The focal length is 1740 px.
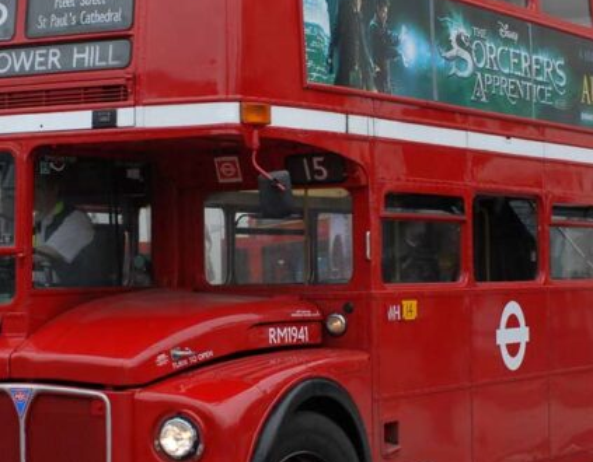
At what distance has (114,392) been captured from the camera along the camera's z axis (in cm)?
842

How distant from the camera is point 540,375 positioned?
474 inches

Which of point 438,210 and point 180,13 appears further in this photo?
point 438,210

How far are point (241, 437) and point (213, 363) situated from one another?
0.55 meters

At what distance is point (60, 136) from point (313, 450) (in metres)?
2.09

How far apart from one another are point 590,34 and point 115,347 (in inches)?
221

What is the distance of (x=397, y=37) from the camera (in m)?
10.2

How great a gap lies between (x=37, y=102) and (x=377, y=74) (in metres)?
2.01

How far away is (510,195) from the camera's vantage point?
38.1 ft

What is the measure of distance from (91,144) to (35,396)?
147 centimetres

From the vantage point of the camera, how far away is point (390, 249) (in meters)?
10.1

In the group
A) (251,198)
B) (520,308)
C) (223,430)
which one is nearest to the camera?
(223,430)

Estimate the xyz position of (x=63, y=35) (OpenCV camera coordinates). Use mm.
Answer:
(-1222, -1027, 9095)

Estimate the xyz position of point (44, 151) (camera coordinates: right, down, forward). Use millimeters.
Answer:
(-1342, -421, 9231)

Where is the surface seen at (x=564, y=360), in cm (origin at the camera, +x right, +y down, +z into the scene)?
(189, 91, 1244)

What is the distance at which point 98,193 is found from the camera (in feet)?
31.8

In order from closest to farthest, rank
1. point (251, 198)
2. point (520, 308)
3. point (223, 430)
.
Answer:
1. point (223, 430)
2. point (251, 198)
3. point (520, 308)

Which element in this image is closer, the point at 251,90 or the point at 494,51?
the point at 251,90

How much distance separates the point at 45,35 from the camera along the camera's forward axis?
9154 mm

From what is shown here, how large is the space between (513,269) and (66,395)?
417cm

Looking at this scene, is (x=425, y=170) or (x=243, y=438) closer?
(x=243, y=438)

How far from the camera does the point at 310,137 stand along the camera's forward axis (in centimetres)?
923

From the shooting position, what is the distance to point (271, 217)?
9.90 meters
